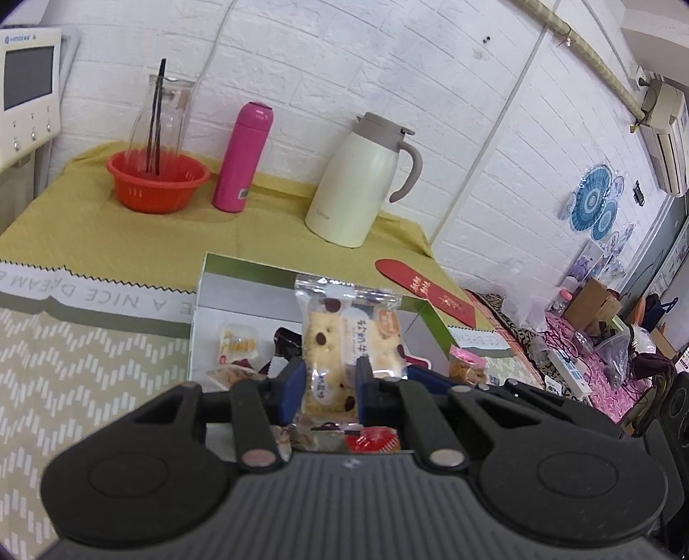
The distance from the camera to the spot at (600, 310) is 1212 millimeters.
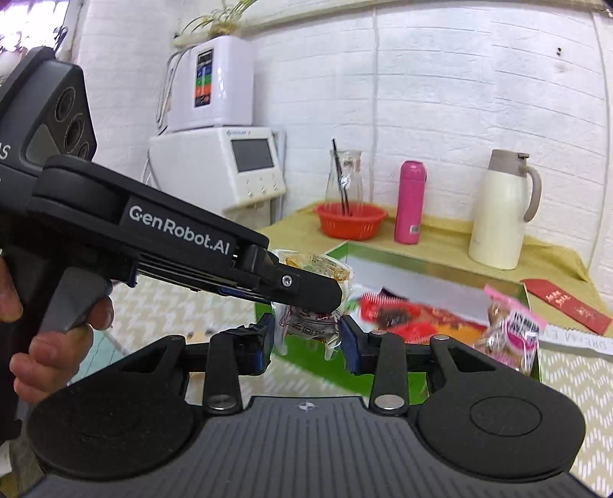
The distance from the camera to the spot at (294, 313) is 139 millimeters.
